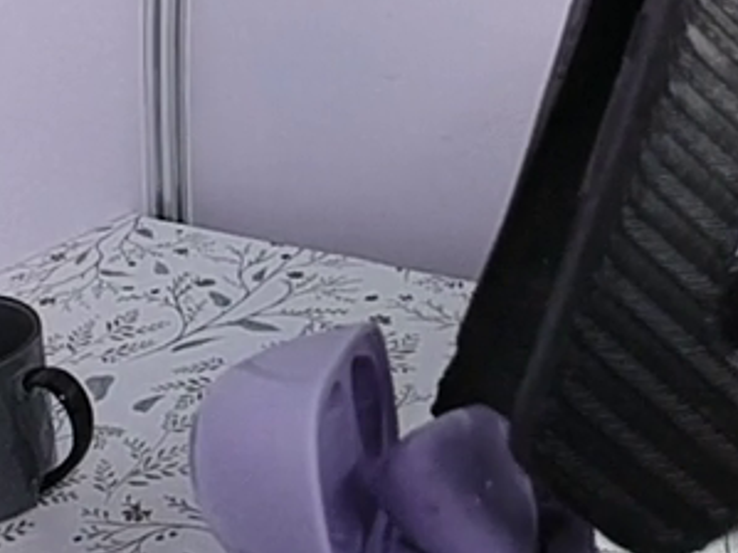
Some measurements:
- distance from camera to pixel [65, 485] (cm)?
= 41.3
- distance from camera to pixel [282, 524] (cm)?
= 6.6
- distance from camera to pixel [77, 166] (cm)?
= 73.1
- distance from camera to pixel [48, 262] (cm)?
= 68.6
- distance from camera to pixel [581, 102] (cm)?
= 9.5
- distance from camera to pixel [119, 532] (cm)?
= 38.3
